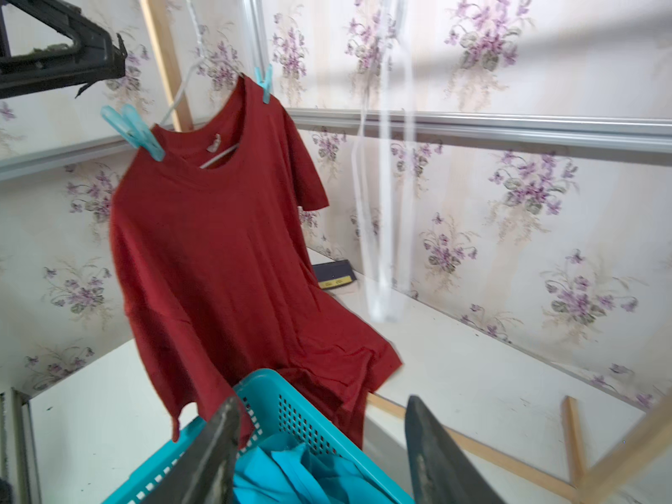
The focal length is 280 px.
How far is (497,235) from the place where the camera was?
558 millimetres

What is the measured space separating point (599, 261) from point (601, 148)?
0.165m

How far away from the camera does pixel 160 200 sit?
273 millimetres

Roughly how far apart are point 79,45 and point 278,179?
1.272ft

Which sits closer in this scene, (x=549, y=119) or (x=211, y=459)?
(x=211, y=459)

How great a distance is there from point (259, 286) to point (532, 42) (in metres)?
0.522

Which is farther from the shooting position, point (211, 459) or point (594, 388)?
point (594, 388)

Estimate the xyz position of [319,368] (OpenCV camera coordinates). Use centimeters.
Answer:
(-3.2, 20.4, 53.4)

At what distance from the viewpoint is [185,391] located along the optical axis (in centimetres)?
33.7

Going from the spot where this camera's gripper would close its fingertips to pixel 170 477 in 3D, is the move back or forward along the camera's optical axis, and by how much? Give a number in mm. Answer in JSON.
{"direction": "back", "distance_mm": 32}

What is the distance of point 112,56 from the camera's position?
5.47 inches

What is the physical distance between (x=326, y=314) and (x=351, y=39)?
1.766ft

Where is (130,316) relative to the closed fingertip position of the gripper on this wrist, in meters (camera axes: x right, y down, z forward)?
(-0.193, 0.007, 0.165)

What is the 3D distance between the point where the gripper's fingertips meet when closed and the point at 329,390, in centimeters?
43.6

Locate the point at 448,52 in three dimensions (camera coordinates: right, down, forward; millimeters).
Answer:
(190, -316, 489)

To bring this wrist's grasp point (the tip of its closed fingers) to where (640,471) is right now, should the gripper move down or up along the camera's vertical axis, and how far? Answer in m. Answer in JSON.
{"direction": "down", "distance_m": 0.160}

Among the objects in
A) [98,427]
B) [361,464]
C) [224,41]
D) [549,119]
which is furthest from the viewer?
[224,41]

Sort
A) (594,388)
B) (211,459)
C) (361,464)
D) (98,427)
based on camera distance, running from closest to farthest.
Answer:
1. (211,459)
2. (361,464)
3. (98,427)
4. (594,388)

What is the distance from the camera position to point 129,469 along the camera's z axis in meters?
0.422

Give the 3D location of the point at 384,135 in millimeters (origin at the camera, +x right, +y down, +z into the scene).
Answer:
(103, -237, 620)

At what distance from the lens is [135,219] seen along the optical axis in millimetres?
248

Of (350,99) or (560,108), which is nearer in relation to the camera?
(560,108)

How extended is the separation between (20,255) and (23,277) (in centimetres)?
4.2

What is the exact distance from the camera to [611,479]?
332mm

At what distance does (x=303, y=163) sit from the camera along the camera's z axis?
1.906 feet

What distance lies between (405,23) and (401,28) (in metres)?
0.013

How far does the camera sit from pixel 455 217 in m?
0.596
